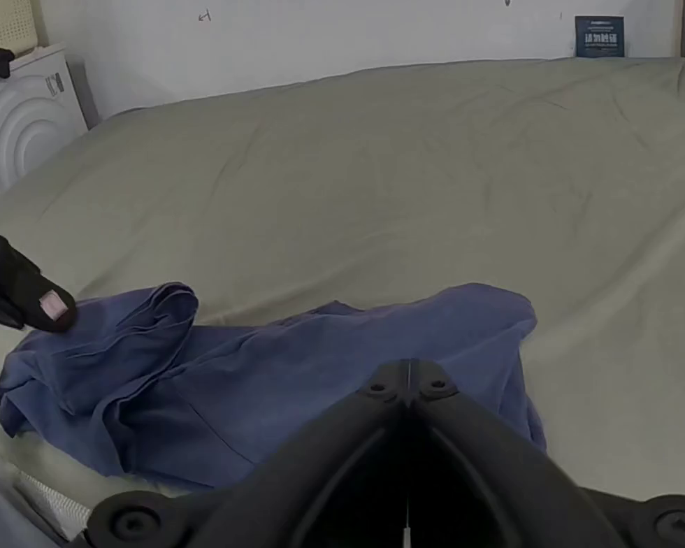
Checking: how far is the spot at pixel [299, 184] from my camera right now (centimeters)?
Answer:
52.1
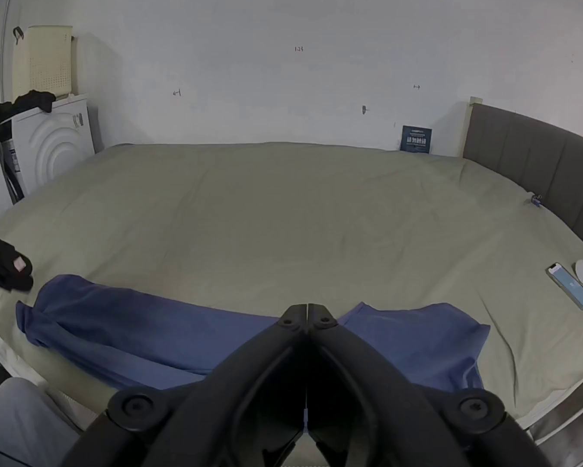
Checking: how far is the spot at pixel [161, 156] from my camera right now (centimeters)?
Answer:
92.6
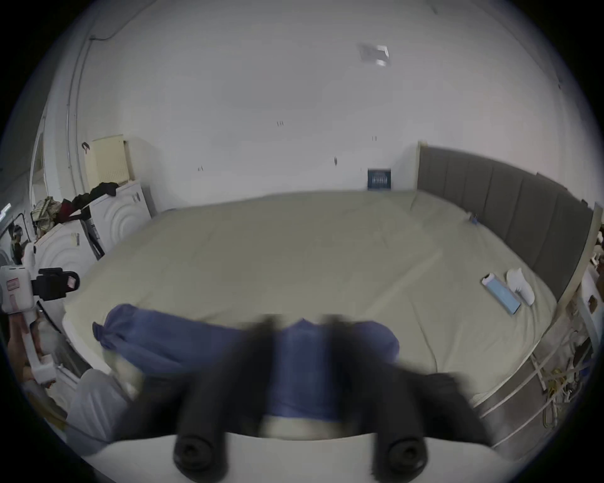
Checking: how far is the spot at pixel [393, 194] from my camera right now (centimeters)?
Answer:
92.5
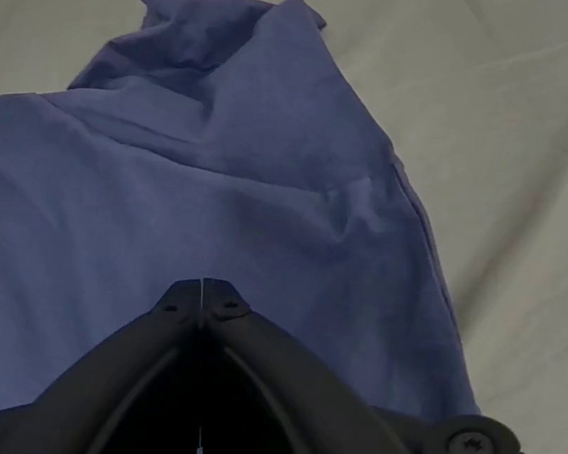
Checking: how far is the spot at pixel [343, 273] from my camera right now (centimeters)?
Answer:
16.9
